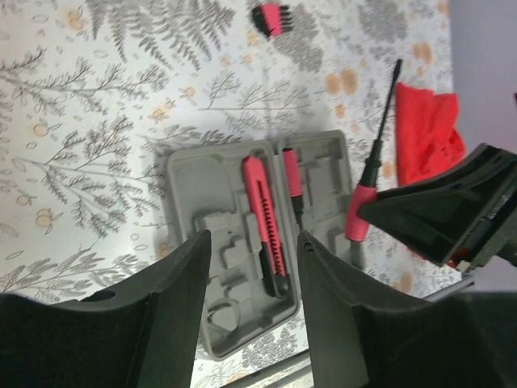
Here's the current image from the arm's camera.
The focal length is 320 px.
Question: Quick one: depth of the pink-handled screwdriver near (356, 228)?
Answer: Roughly 0.290 m

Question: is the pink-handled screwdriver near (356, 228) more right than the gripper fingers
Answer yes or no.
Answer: Yes

